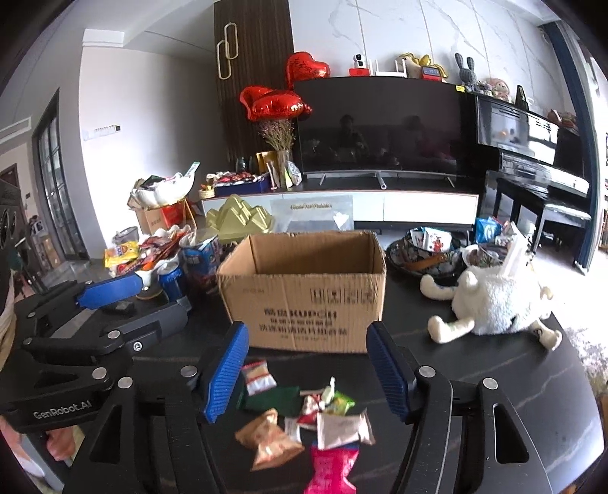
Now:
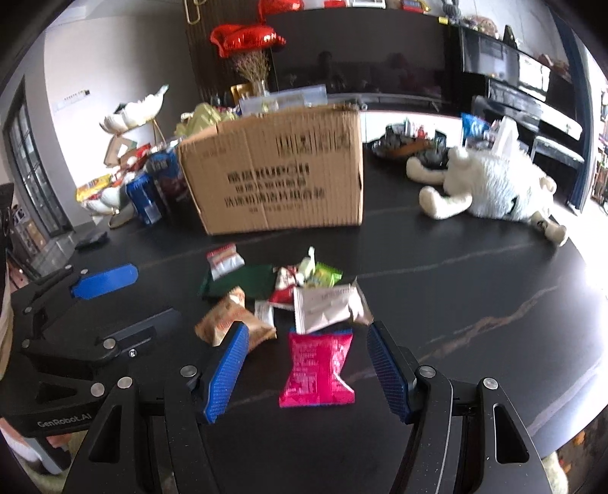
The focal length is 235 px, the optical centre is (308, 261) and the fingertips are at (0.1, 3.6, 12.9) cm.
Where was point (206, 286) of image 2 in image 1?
[242, 399]
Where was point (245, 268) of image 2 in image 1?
[276, 389]
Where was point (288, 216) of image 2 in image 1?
[314, 344]
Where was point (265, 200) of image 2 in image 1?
[295, 331]
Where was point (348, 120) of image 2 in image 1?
[375, 281]
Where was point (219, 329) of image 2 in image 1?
[262, 445]
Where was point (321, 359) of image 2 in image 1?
[335, 469]
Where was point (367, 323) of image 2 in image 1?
[370, 443]
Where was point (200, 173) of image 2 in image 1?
[239, 302]
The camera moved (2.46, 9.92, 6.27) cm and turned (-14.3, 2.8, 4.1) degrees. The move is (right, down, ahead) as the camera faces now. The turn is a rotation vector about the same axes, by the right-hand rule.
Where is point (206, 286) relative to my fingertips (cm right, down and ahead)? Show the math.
In image 1: (242, 399)
Lens distortion: too large to triangulate
Depth by eye ≈ 26.4 cm
Right of the camera ≈ -12.3 cm
Down from the camera ≈ 3.0 cm
From the fingertips = (right, down, depth) − fingertips = (-12.3, 3.0, 26.4) − (0.1, 3.6, 12.9) = (-12.4, -0.6, 13.5) cm
If I closed now, would that point be between the fingertips? no
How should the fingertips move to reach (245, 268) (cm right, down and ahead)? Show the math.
In image 1: (276, 389)
Lens distortion: too large to triangulate
Depth by eye ≈ 27.2 cm
Right of the camera ≈ -7.5 cm
Down from the camera ≈ 0.8 cm
From the fingertips = (right, down, depth) − fingertips = (-7.5, 0.8, 27.2) − (0.1, 3.6, 12.9) = (-7.6, -2.8, 14.3) cm
If I closed now, would that point be between the fingertips? no
